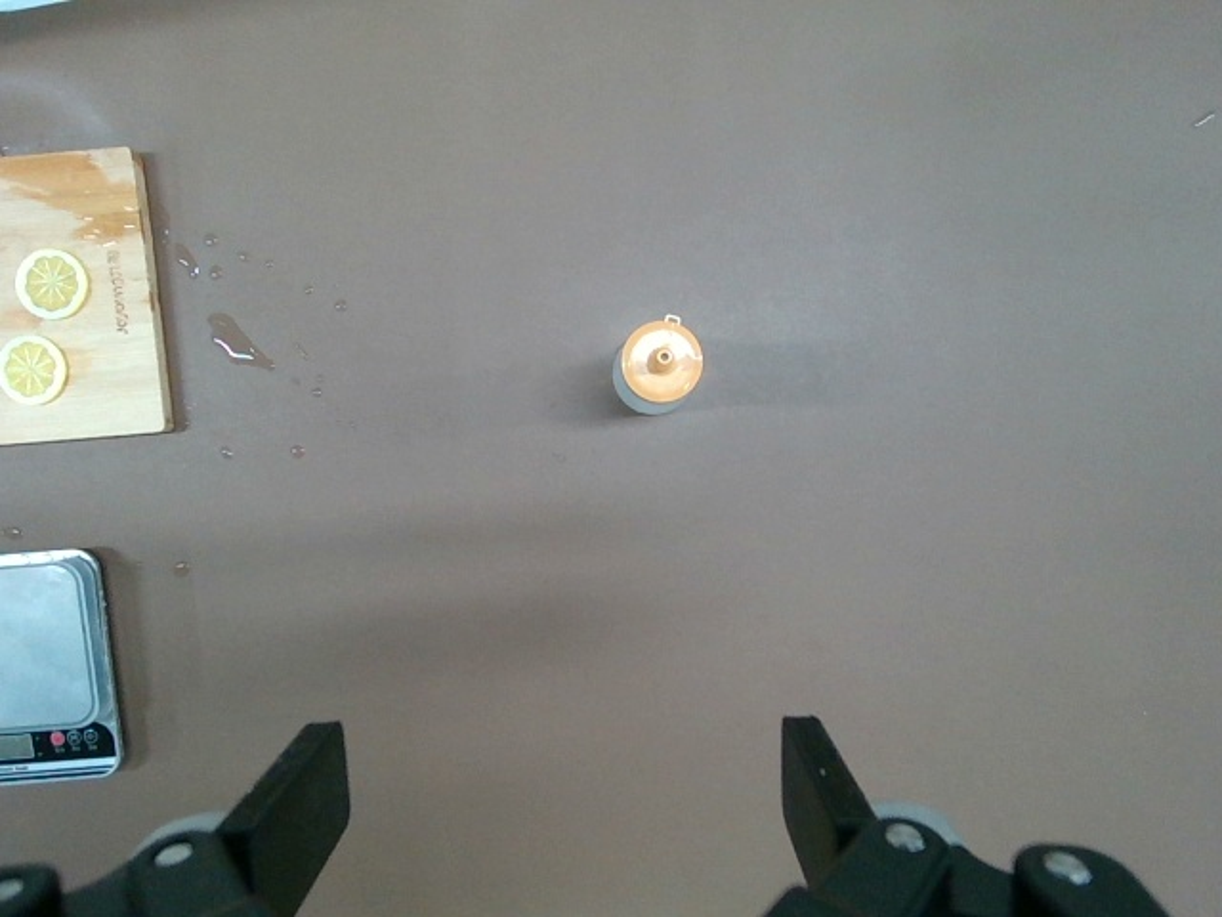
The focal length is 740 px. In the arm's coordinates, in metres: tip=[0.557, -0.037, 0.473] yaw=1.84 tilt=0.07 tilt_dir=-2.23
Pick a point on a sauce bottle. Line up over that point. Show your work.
Sauce bottle: at (659, 365)
Where the gripper would land: (622, 498)
Gap right in the image: about 0.029 m
Gap up in the image: about 0.101 m
Image right, in the arm's axes = (cos(yaw), sin(yaw)) = (cos(1.84), sin(1.84)) = (-0.266, 0.964)
Image up, in the arm's axes = (-sin(yaw), cos(yaw)) = (-0.964, -0.266)
Move = gap right * image right + gap up * image up = 0.029 * (-0.266, 0.964) + 0.101 * (-0.964, -0.266) = (-0.105, 0.001) m
New position = tip + move = (0.557, -0.037) + (-0.105, 0.001) = (0.452, -0.036) m
Distance to move = sqrt((-0.105)^2 + 0.001^2) = 0.105 m
Lined up before the move (within 0.02 m)? 0.105 >= 0.02, so no
